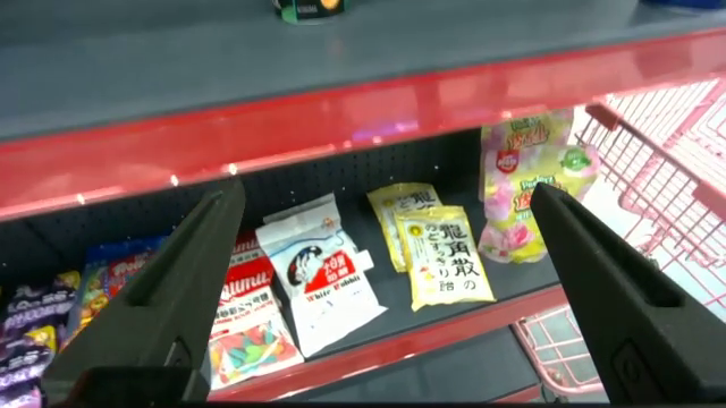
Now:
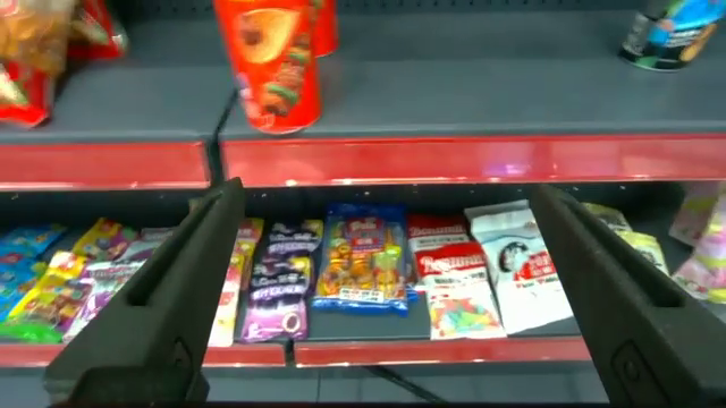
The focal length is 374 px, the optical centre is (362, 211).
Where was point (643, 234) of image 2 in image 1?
[452, 206]
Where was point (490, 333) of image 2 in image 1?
[284, 363]
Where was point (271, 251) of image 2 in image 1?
[7, 327]
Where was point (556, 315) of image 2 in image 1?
[356, 322]
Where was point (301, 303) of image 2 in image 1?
[34, 391]
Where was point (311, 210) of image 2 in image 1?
[71, 260]
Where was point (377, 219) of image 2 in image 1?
[149, 254]
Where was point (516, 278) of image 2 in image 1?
[308, 289]
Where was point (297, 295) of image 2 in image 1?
[31, 380]
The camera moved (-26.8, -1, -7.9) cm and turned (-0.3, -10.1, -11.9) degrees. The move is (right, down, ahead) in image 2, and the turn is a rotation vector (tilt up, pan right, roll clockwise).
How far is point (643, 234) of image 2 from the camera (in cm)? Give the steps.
Same point in image 1: (452, 206)
Lens distortion: small
Corrected for the turn = (452, 206) rotated by (0.3, 10.1, 11.9) degrees = (524, 231)
Disparity in x = 524 - 643 = -119 px
Pixels from centre = 524 - 362 = 162 px
Depth = (focal length · move right - pixels from centre · move ahead) / disparity = (374 · (-26.8) - 162 · (-7.9)) / (-119) = (-10023.2 - (-1279.8)) / (-119) = -8743.4 / (-119) = 73.5 cm
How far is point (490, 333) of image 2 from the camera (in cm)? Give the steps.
Same point in image 1: (284, 363)
Lens distortion: small
Corrected for the turn = (284, 363) rotated by (0.3, 10.1, 11.9) degrees = (322, 345)
Disparity in x = 322 - 490 = -168 px
Pixels from centre = 322 - 362 = -40 px
Depth = (focal length · move right - pixels from centre · move ahead) / disparity = (374 · (-26.8) - (-40) · (-7.9)) / (-168) = (-10023.2 - 316) / (-168) = -10339.2 / (-168) = 61.5 cm
